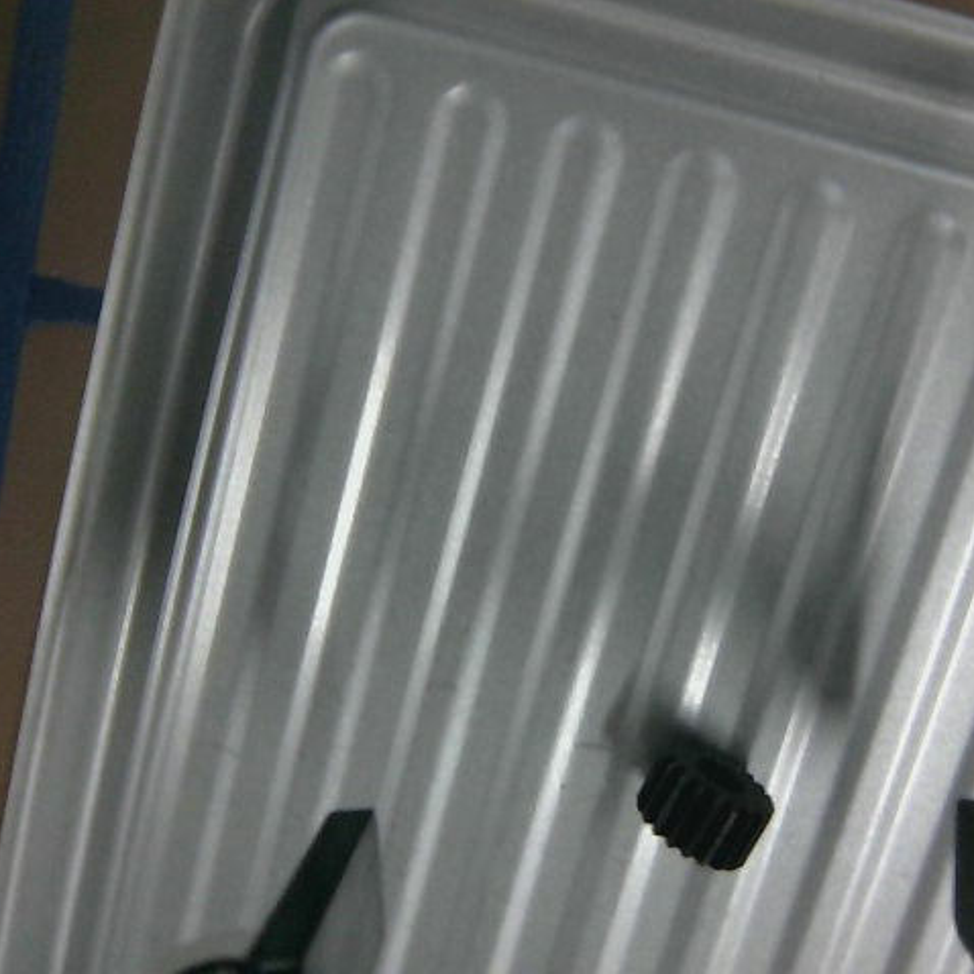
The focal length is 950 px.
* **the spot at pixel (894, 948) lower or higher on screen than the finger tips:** Lower.
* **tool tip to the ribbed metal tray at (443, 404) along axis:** 0.015 m.
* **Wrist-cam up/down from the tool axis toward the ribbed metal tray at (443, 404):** Up.
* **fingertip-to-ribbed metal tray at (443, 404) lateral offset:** 0.038 m left.
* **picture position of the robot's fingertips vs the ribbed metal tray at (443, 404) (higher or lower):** Lower.
